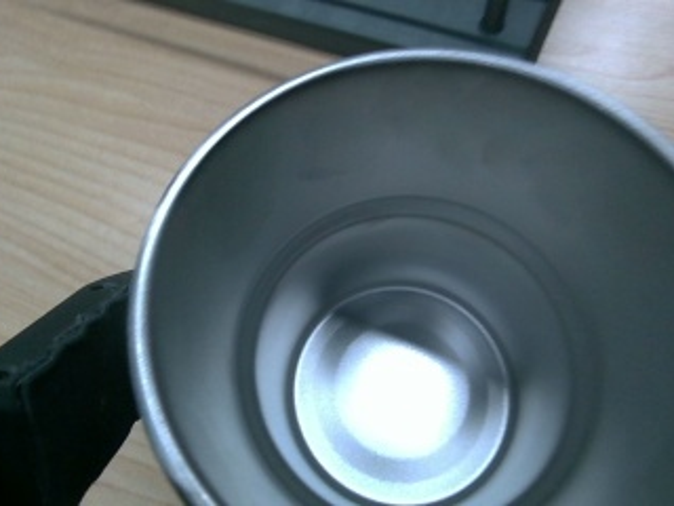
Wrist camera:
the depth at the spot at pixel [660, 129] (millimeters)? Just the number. 167
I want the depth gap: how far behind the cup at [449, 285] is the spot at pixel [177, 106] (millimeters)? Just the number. 71
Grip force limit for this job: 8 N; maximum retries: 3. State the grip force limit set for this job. 8 N
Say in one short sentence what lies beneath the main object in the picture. A light wood-grain surface lies beneath it.
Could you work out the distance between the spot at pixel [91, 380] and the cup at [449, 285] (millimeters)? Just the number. 85
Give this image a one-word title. Cup
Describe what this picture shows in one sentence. A close view looks down into a shiny metal cup above a light wood-grain surface, with a black object at the left edge and a dark object behind the cup.
